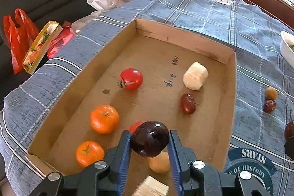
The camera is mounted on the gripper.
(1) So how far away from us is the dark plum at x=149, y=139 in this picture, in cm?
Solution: Roughly 10.5 cm.
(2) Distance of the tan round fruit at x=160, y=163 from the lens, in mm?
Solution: Roughly 158 mm.
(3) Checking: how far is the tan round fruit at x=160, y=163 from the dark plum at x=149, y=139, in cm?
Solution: Roughly 7.0 cm.
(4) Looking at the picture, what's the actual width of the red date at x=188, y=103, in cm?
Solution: Roughly 2.2 cm.
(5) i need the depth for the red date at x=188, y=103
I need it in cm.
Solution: Roughly 20.7 cm.
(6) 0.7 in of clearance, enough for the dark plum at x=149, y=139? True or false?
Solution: False.
